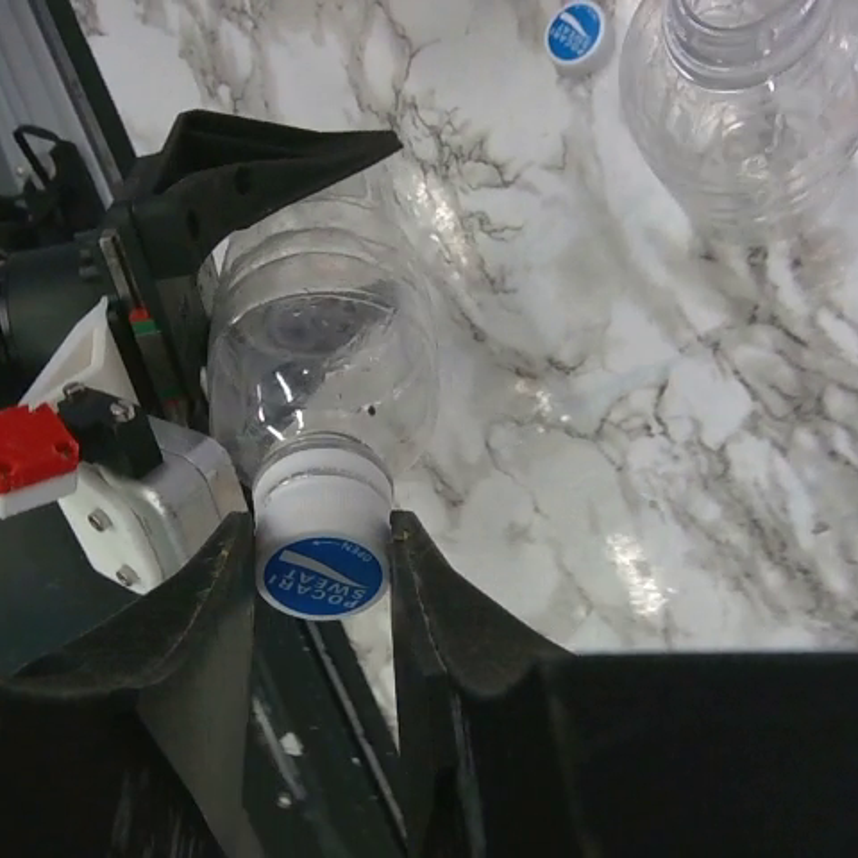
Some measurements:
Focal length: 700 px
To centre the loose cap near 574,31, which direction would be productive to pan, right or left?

right

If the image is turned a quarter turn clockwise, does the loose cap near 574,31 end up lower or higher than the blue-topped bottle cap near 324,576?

lower

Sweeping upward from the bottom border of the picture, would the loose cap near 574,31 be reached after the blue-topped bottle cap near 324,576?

yes

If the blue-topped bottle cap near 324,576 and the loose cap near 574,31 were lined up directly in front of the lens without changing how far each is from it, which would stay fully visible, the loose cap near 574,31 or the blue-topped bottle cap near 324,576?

the blue-topped bottle cap

